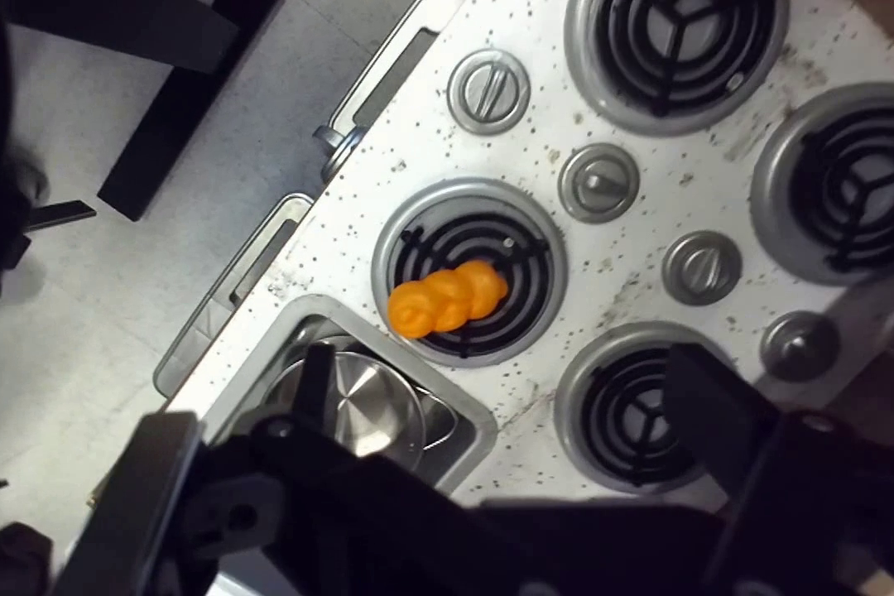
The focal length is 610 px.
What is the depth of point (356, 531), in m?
0.087
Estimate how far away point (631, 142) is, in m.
0.395
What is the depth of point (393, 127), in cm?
39.9
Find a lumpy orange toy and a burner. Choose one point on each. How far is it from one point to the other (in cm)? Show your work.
Lumpy orange toy: pixel (443, 300), depth ≈ 38.4 cm
Burner: pixel (840, 205), depth ≈ 39.4 cm
Difference across the image ≈ 26.5 cm
Depth difference = 39.4 − 38.4 = 1.0 cm
Total distance = √(difference across the image² + depth difference²) = √(26.5² + 1.0²) = 26.5 cm
